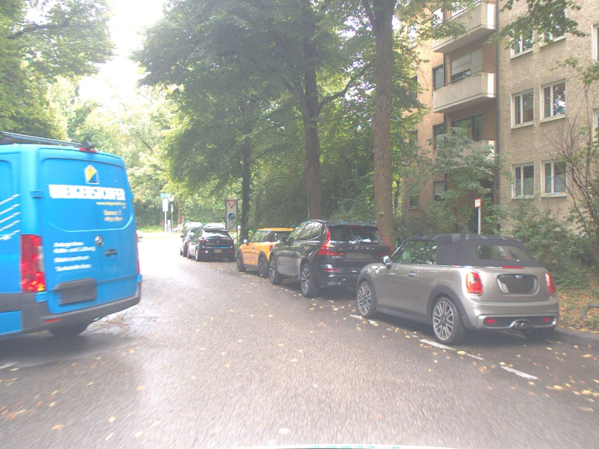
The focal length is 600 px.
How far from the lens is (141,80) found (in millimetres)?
22226

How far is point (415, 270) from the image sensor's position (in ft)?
29.1

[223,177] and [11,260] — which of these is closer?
[11,260]

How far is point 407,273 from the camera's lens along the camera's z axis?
360 inches

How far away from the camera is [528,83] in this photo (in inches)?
938

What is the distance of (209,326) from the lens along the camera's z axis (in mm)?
9127

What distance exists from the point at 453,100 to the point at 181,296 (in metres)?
18.9

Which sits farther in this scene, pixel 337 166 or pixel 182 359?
pixel 337 166

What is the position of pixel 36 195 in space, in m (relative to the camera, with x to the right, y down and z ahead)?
(-2.70, -0.28, 6.31)

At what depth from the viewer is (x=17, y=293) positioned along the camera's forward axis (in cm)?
636

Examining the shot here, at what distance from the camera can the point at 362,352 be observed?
7368mm

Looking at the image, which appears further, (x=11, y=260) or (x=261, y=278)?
(x=261, y=278)

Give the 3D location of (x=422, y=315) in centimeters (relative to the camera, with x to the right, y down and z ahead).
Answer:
(179, 126, 875)

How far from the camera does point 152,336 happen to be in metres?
8.16

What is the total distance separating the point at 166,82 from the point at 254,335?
1701 centimetres

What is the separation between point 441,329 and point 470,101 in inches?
794

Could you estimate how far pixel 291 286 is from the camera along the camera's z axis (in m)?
15.1

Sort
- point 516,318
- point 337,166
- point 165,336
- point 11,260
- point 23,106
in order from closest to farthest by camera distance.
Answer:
point 11,260
point 516,318
point 165,336
point 337,166
point 23,106

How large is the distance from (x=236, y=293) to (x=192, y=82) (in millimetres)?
10784

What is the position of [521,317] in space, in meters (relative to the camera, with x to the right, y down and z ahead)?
(2.89, 1.15, 7.78)

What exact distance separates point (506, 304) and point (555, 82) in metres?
17.4

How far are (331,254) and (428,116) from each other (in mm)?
20551

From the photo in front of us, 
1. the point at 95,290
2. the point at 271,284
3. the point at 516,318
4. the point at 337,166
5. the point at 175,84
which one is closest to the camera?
the point at 95,290
